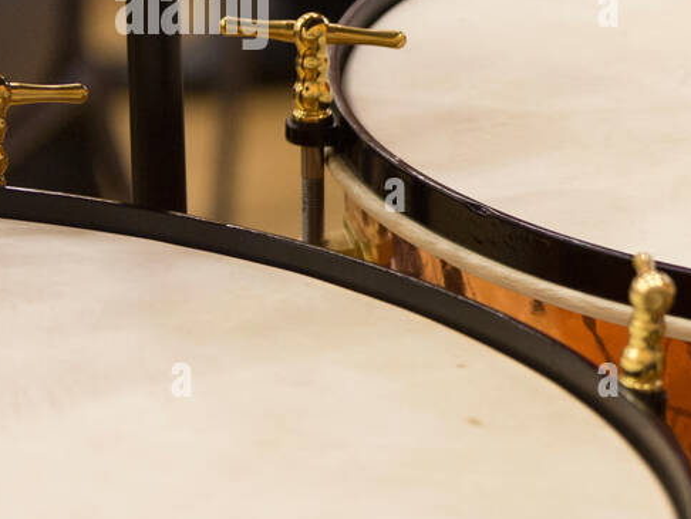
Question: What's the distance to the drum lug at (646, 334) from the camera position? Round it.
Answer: 163 cm.

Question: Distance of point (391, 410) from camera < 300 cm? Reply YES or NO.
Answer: YES.

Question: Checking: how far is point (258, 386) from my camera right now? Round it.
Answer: 164 cm.

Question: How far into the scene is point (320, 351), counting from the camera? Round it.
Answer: 167 cm.

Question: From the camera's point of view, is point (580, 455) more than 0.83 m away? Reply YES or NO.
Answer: YES.

